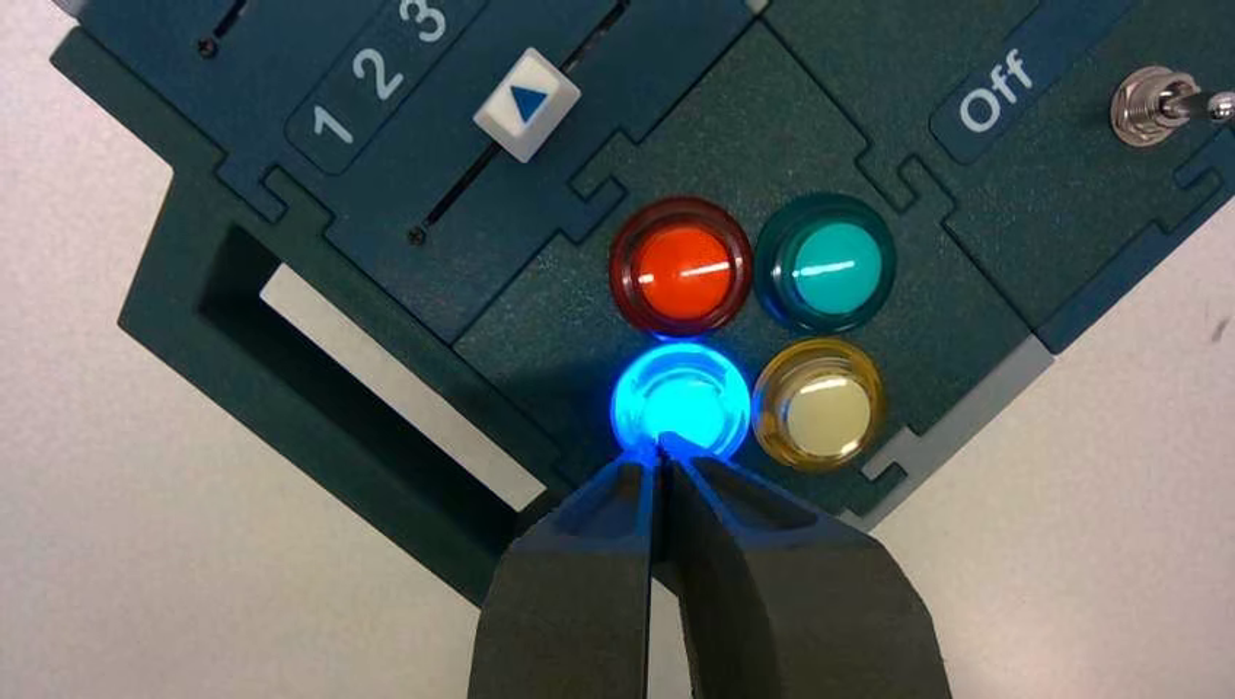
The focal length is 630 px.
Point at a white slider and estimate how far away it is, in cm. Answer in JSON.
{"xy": [527, 101], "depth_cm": 12.3}
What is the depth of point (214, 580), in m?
0.25
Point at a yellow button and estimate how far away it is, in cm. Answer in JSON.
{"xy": [819, 405], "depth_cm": 14.6}
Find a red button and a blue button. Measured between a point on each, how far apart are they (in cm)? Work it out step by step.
Red button: pixel (680, 267), depth ~ 13.8 cm
Blue button: pixel (680, 396), depth ~ 14.4 cm
Difference across the image ~ 2.9 cm
Depth difference = 14.4 - 13.8 = 0.6 cm
Distance = sqrt(difference across the image**2 + depth difference**2) = sqrt(2.9**2 + 0.6**2) = 3.0 cm
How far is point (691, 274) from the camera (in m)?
0.14
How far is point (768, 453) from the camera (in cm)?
15.6
